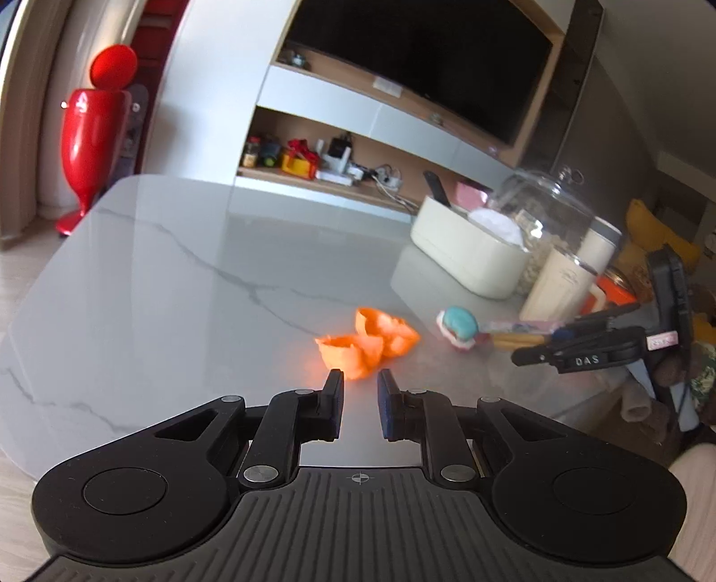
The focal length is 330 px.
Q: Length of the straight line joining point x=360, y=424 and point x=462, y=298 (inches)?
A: 13.5 inches
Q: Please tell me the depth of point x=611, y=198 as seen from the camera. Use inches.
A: 101.1 inches
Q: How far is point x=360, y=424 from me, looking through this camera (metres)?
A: 0.230 metres
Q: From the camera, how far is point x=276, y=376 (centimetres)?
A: 24.0 centimetres
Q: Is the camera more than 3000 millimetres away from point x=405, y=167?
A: No
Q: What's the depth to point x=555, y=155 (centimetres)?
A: 216.2 centimetres
